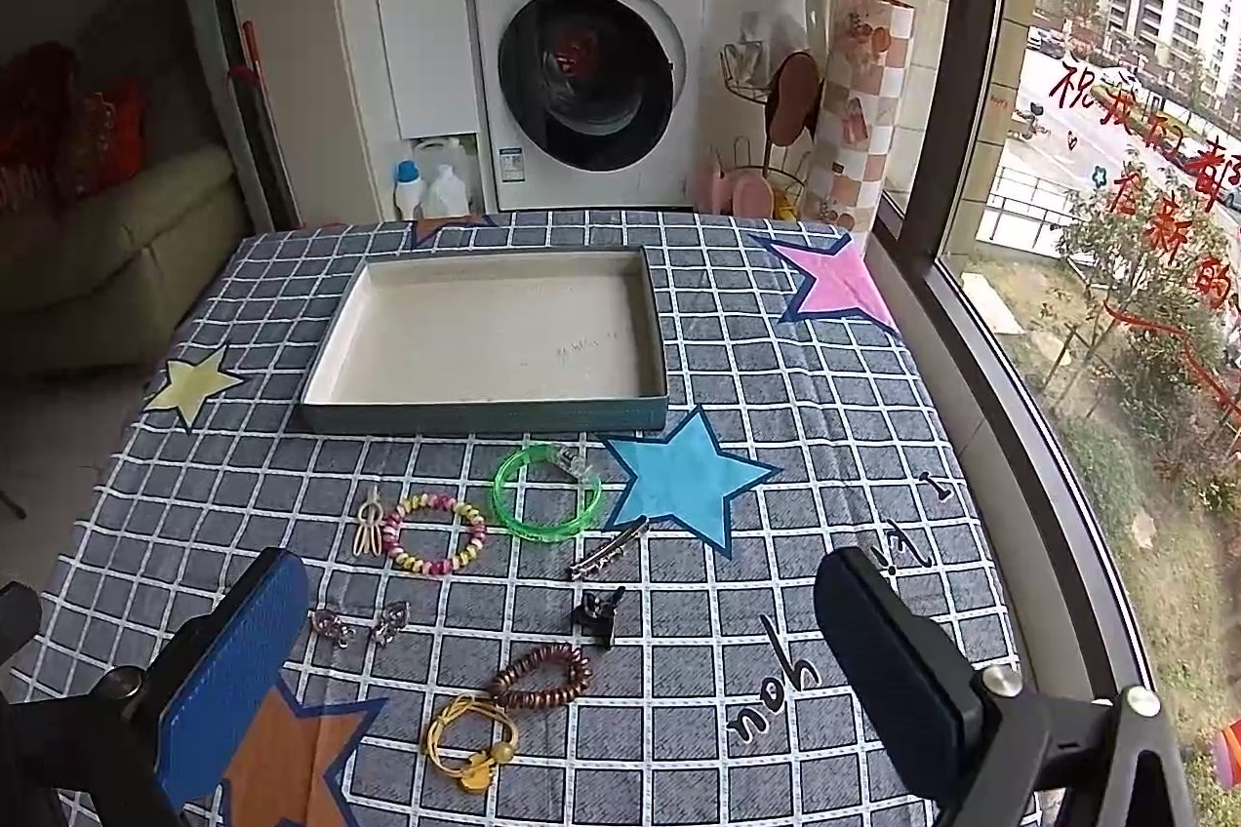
Question: Would the shallow tray at (453, 339) be too wide to fit between fingers spread 5 inches apart?
Answer: Yes

Question: So to get the small black clip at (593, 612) to the shallow tray at (453, 339), are we moving it closer to the camera or farther from the camera?
Answer: farther

Question: Which way, up or down in the image, would the shallow tray at (453, 339) have to slide to end up at the small black clip?
Answer: down

